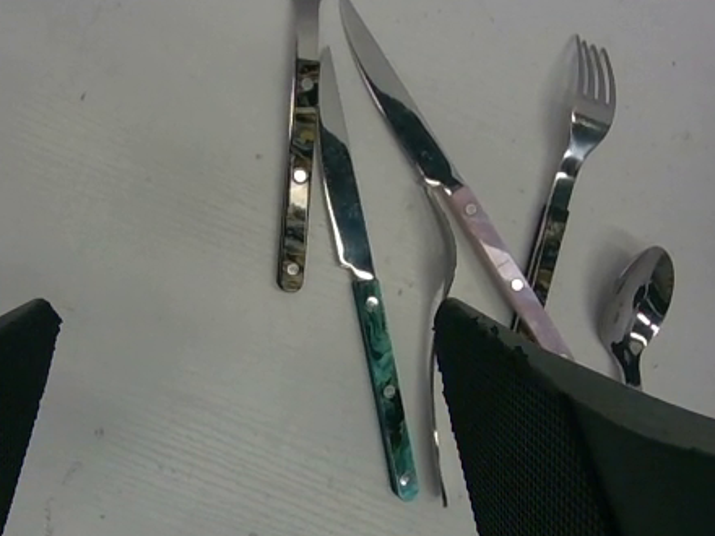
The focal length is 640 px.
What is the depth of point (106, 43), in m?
0.304
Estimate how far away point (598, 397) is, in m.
0.087
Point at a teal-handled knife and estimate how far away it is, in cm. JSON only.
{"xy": [338, 177], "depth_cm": 32.2}
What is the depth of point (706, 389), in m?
0.366
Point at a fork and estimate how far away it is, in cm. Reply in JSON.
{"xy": [592, 98], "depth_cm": 33.7}
